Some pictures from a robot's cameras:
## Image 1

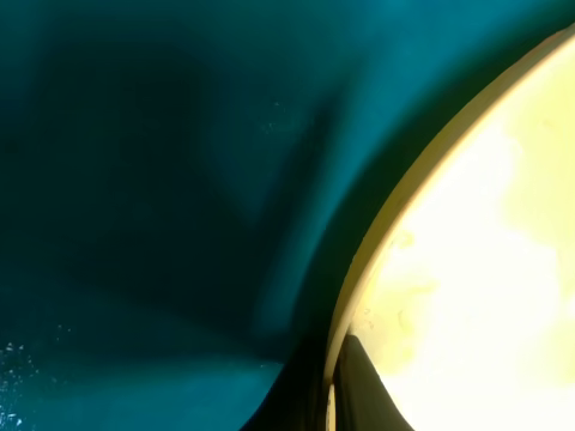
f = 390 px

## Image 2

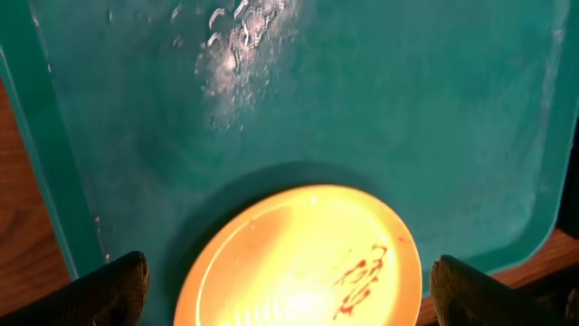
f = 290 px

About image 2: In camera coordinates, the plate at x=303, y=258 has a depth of twenty-one centimetres.
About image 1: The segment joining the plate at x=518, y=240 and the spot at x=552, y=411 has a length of eight centimetres.
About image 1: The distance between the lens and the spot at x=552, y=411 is twelve centimetres.
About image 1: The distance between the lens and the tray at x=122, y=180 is seven centimetres.
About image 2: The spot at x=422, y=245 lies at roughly twenty-six centimetres from the camera.
